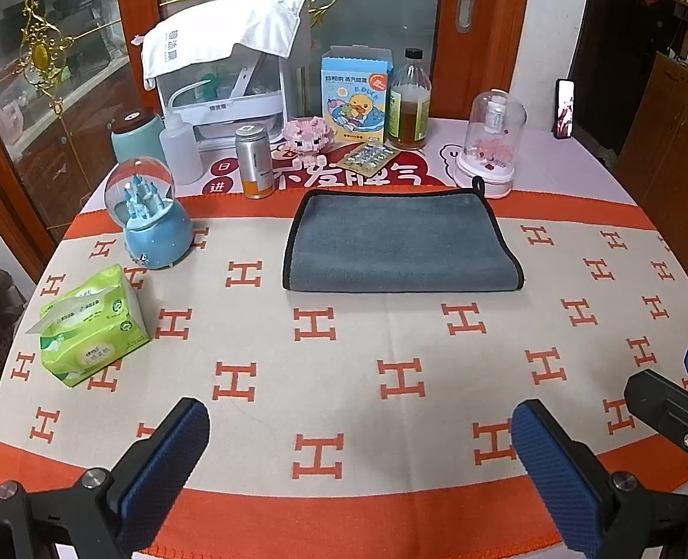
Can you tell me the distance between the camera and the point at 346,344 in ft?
1.26

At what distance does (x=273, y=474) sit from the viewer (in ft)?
0.96

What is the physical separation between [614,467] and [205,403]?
17.73 inches

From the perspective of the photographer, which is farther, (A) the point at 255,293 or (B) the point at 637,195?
(B) the point at 637,195

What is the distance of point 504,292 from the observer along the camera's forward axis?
1.412 ft

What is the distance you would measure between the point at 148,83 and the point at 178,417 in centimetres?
68.8

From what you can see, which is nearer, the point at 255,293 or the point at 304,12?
the point at 255,293

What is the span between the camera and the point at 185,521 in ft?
0.84

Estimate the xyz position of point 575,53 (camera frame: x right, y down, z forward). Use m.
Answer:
(0.555, -0.567, 0.618)

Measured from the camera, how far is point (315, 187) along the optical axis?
1.869ft

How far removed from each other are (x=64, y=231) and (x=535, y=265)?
146.1cm

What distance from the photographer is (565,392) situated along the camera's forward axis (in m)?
0.34

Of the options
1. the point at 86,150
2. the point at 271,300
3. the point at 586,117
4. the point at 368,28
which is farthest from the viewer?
the point at 586,117

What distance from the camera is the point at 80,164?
1226mm

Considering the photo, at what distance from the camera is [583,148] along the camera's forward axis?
736 mm

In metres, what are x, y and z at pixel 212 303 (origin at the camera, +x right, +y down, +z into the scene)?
(-0.161, 0.028, 0.422)

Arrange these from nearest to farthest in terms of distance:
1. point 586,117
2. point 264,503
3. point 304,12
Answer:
point 264,503 → point 304,12 → point 586,117

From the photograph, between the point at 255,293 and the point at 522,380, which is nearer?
the point at 522,380

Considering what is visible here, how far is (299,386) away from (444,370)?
152mm

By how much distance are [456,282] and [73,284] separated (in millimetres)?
555

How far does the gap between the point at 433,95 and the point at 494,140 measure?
33.6cm

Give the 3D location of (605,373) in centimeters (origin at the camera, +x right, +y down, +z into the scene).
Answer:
(32.0, 11.1, 34.7)

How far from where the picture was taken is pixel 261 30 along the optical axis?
48.2cm
